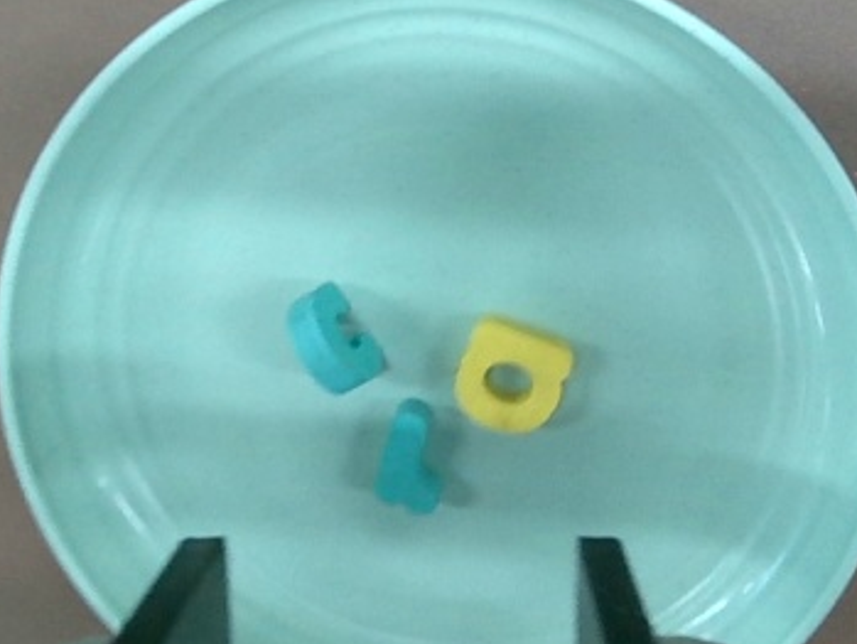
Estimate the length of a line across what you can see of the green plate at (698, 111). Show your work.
Physical size: about 19.7 cm
Opposite edges: (51, 547), (839, 162)
Size in pixels = sqrt((839 - 51)^2 + (547 - 162)^2) = 877 px
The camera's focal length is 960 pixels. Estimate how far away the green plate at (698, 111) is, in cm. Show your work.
Depth = focal length * physical size / size in pixels = 960 * 19.7 / 877 = 21.6 cm
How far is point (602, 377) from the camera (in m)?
0.223
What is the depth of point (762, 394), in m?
0.217
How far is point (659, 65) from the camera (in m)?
0.194
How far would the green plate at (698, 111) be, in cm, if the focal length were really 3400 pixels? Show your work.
Depth = focal length * physical size / size in pixels = 3400 * 19.7 / 877 = 76.4 cm
